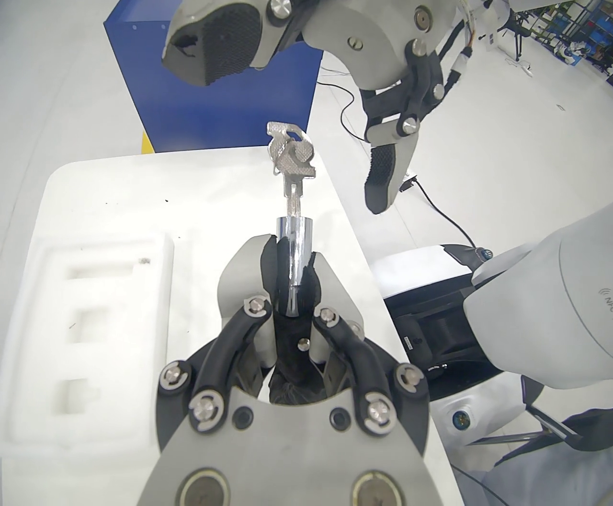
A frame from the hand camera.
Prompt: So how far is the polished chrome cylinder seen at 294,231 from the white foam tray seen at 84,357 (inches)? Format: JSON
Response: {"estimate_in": 14.1}

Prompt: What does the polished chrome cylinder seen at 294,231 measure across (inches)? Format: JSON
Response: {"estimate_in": 0.5}

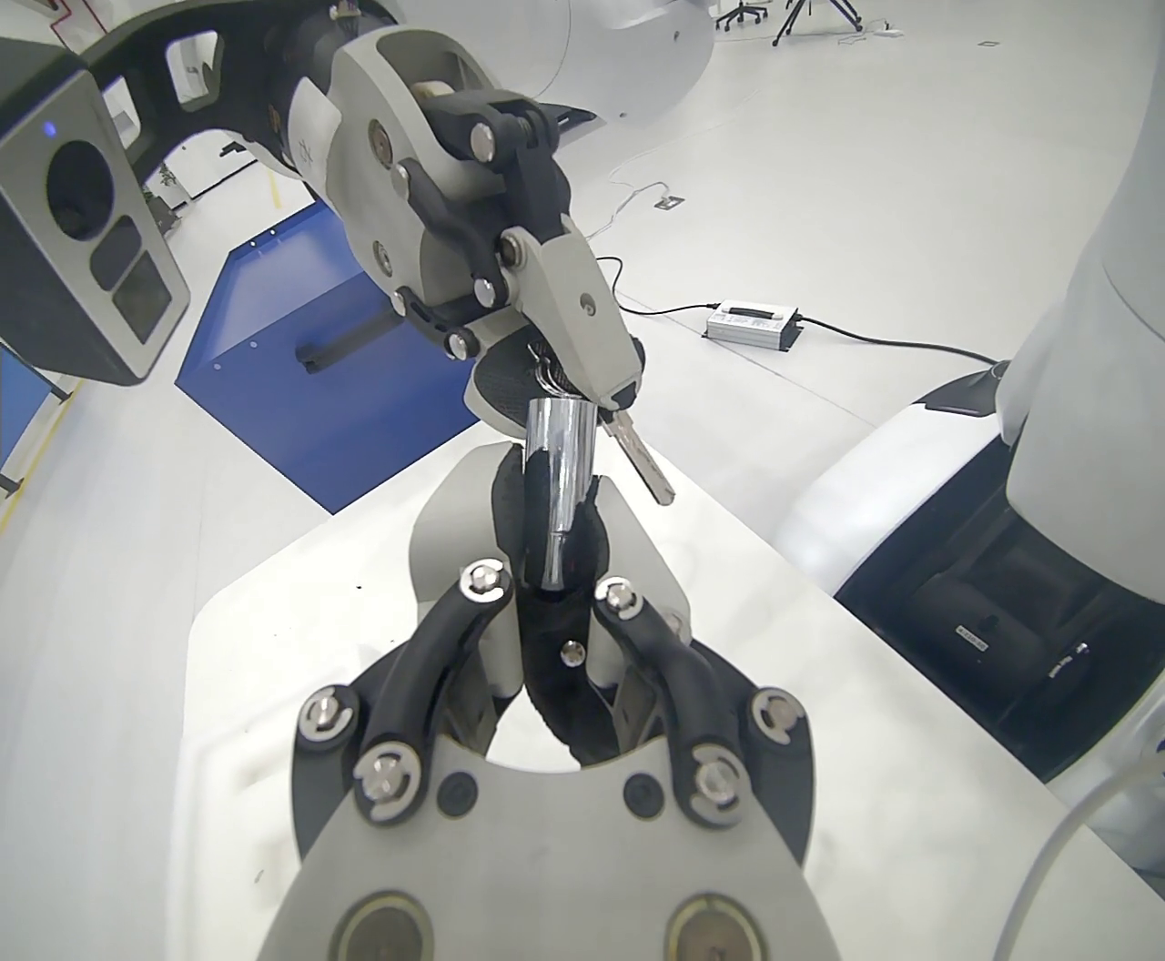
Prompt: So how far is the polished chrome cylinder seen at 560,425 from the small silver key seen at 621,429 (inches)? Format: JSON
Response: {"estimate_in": 1.0}

